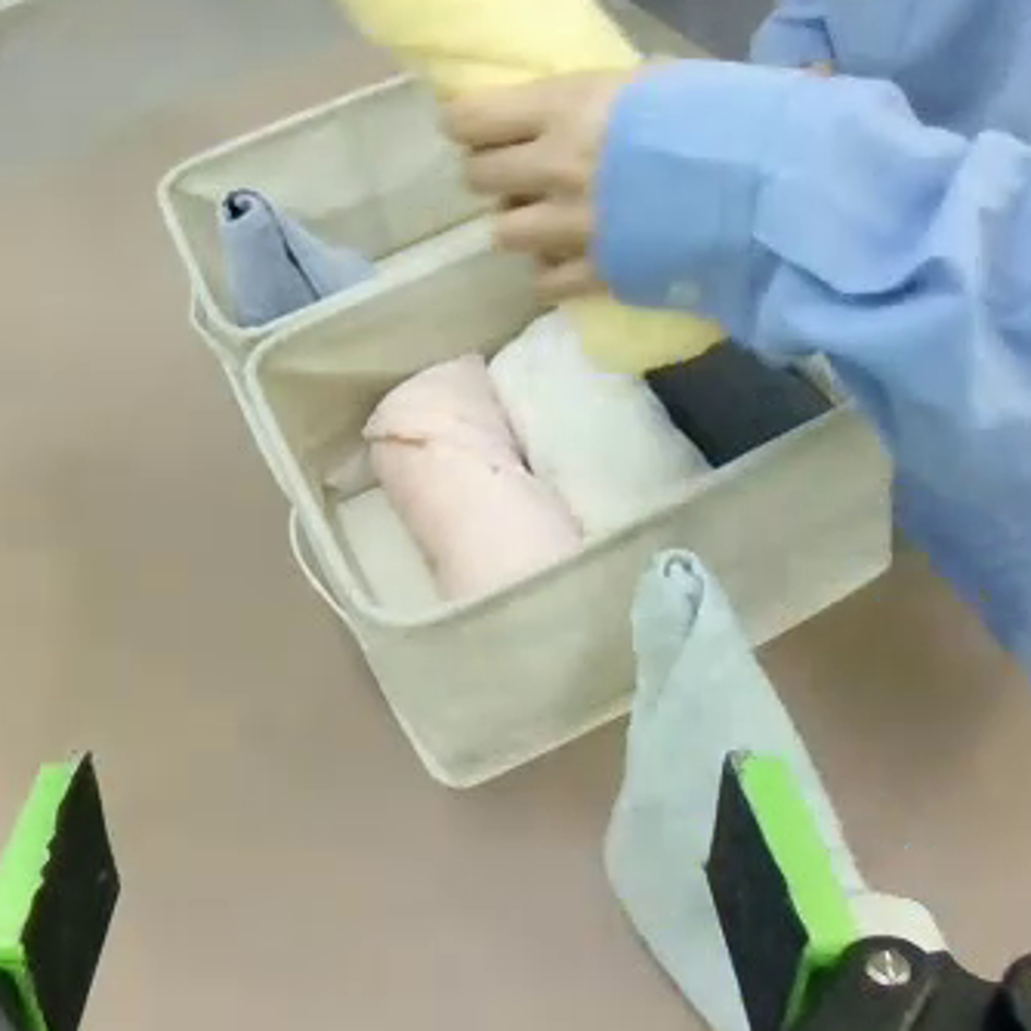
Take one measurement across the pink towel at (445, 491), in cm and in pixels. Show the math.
Actual size ≈ 7.2 cm
Opposite edges: (402, 516), (520, 449)
Size in the image = √((520 − 402)² + (516 − 449)²) = 136 px
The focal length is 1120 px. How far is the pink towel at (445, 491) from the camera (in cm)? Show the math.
Depth = focal length × actual size / size in the image = 1120 × 7.2 / 136 = 59.3 cm
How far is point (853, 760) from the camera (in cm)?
50.8
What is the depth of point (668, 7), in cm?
282.8
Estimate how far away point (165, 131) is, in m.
1.080
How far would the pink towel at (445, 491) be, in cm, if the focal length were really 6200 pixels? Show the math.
Depth = focal length × actual size / size in the image = 6200 × 7.2 / 136 = 328.2 cm
